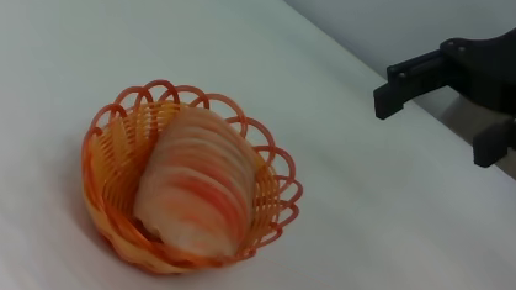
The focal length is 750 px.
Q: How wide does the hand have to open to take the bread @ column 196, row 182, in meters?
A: About 0.07 m.
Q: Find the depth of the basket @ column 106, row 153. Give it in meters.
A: About 0.46 m.
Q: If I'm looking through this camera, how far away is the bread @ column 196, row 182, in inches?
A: About 17 in.
